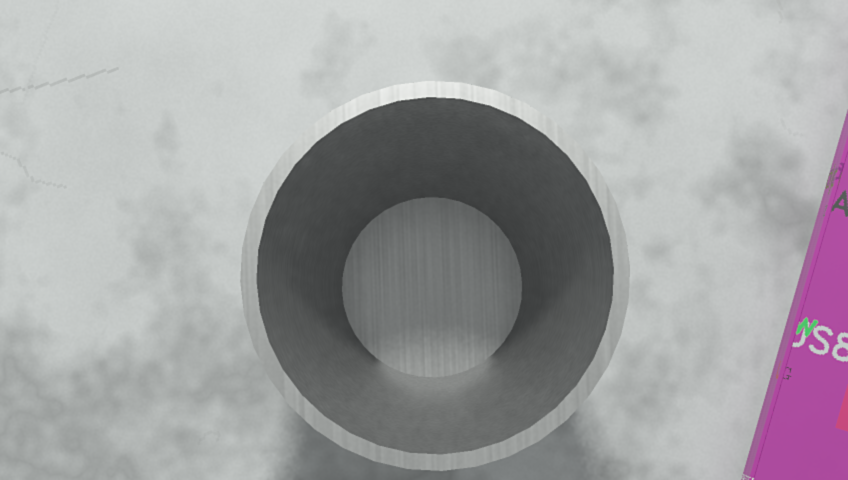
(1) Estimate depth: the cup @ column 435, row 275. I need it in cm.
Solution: 40.0
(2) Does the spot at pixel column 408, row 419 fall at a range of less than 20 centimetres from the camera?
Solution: no
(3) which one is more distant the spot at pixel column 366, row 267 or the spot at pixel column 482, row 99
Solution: spot at pixel column 366, row 267
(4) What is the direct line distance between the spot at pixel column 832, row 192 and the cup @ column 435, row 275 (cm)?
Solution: 9.9
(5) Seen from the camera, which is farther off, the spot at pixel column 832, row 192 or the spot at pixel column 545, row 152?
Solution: spot at pixel column 832, row 192
